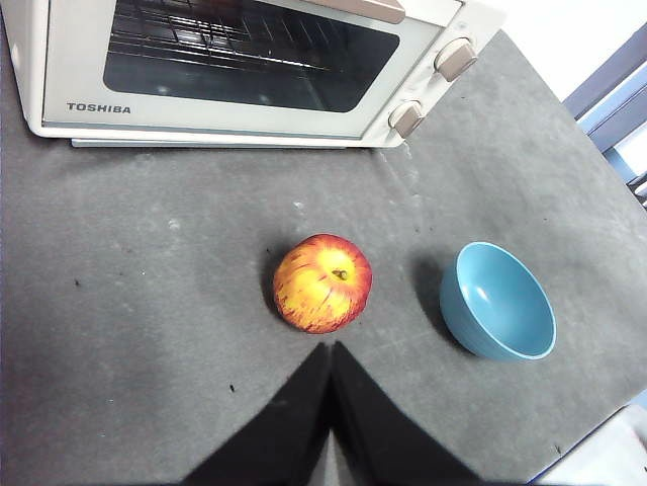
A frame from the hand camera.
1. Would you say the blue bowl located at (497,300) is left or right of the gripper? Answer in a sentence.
To line up with the blue bowl located at (497,300), the gripper must shift right.
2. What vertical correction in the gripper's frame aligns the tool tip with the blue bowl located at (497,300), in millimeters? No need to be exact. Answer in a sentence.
The gripper's vertical error to the blue bowl located at (497,300), expressed in its own frame, is 157 mm down.
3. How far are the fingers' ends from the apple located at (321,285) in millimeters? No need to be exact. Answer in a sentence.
From the end effector fingertips to the apple located at (321,285) it is 208 mm.
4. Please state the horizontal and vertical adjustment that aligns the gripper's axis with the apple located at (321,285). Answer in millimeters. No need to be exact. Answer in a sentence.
Aligning the claw with the apple located at (321,285) in the gripper frame takes 8 mm left and 73 mm down.
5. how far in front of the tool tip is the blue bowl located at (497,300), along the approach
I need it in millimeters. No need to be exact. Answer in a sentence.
Along where the gripper points, the separation between its tips and the blue bowl located at (497,300) is 332 mm.
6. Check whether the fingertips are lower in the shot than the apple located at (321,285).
Yes.
